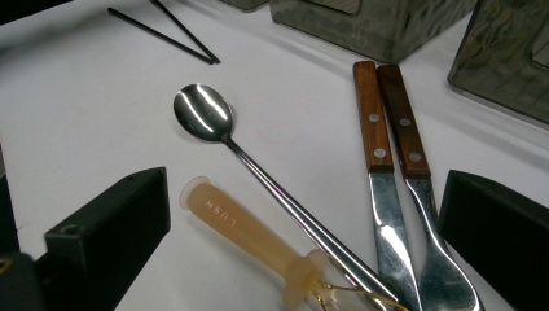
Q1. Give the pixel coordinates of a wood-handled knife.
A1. <378, 175>

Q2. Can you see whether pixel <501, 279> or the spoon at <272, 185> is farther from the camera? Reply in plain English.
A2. Given pixel <501, 279> and the spoon at <272, 185>, the farther one from the lens is the spoon at <272, 185>.

